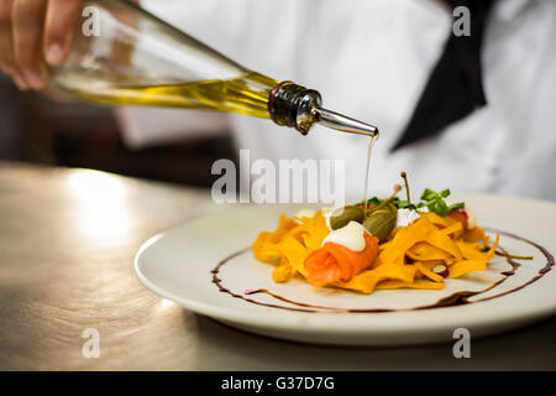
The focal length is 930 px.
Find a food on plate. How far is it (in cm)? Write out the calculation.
Position in the image: (378, 245)
Edges: (255, 250), (497, 238)
Span in the image = √((497 - 255)² + (250 - 238)²) = 242 px
True span ≈ 13.9 cm
Depth = focal length · true span / span in the image = 930 · 13.9 / 242 = 53.4 cm
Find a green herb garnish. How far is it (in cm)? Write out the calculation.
Position in the image: (439, 202)
Edges: (420, 198), (462, 208)
Span in the image = √((462 - 420)² + (208 - 198)²) = 43 px
True span ≈ 2.6 cm
Depth = focal length · true span / span in the image = 930 · 2.6 / 43 = 56.2 cm
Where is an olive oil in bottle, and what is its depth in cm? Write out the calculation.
Position in the image: (193, 94)
Edges: (74, 94), (277, 84)
Span in the image = √((277 - 74)² + (94 - 84)²) = 203 px
True span ≈ 14.1 cm
Depth = focal length · true span / span in the image = 930 · 14.1 / 203 = 64.6 cm
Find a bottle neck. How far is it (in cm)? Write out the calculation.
Position in the image: (310, 111)
Edges: (269, 98), (377, 135)
Span in the image = √((377 - 269)² + (135 - 98)²) = 114 px
True span ≈ 6.8 cm
Depth = focal length · true span / span in the image = 930 · 6.8 / 114 = 55.5 cm
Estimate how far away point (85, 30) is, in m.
0.707
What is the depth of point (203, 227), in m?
0.640
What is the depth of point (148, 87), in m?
0.681
